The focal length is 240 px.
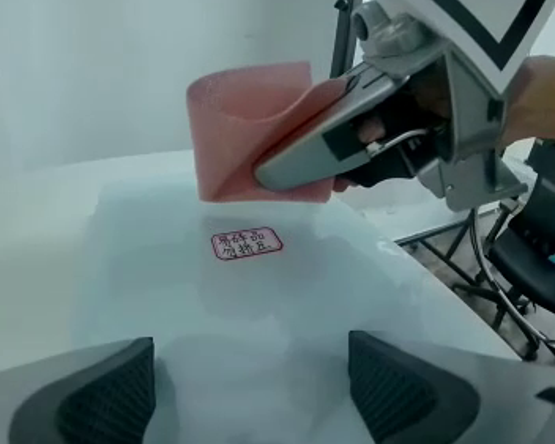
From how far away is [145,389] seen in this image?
6.6 cm

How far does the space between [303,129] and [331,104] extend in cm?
2.1

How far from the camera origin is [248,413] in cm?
8.3

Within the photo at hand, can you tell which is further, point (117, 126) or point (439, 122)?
point (117, 126)

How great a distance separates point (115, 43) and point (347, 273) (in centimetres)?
72.1

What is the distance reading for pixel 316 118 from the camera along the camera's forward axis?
0.124 metres

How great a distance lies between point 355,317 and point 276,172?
0.312 feet

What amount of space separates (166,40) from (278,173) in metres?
0.633

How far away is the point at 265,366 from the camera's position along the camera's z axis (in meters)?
0.099

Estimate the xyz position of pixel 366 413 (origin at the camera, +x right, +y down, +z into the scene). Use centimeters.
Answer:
(3.6, 7.3, 7.5)

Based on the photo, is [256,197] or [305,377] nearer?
[305,377]

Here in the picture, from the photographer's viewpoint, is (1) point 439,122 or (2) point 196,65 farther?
(2) point 196,65

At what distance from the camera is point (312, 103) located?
0.398ft

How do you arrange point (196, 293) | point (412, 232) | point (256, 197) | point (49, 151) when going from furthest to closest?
1. point (412, 232)
2. point (49, 151)
3. point (256, 197)
4. point (196, 293)

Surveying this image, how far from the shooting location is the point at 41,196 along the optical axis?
277 millimetres

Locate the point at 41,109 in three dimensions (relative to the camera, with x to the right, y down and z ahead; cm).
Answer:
(-60.8, -30.5, 41.7)

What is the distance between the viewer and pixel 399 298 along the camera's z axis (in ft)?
0.440

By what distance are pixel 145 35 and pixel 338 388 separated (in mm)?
757

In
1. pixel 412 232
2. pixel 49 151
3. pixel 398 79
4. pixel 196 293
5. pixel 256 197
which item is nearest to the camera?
pixel 398 79

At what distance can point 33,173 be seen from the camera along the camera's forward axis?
0.342 meters

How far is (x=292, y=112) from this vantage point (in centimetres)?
12.2

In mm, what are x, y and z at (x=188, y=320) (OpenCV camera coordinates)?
(-43, 49, 107)

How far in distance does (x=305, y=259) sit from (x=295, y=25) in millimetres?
774
